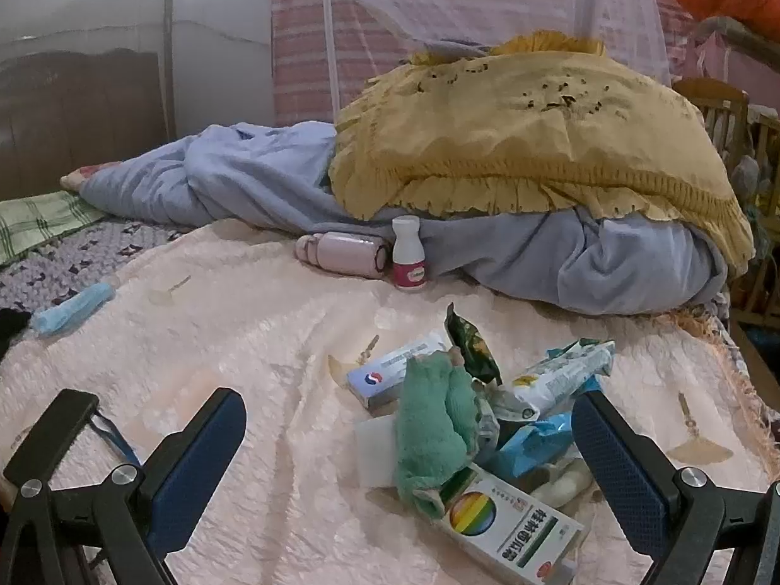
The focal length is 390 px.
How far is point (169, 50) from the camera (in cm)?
147.8
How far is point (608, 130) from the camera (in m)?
0.454
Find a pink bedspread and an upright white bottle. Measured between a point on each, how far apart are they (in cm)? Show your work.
Pink bedspread: at (289, 570), depth: about 21.0 cm
Upright white bottle: at (408, 253), depth: about 57.3 cm
Gap in the image plane: about 26.2 cm
Depth gap = 57.3 - 21.0 = 36.3 cm
Straight-line distance = sqrt(gap in the image plane^2 + depth gap^2) = sqrt(26.2^2 + 36.3^2) = 44.8 cm
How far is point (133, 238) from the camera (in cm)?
78.0
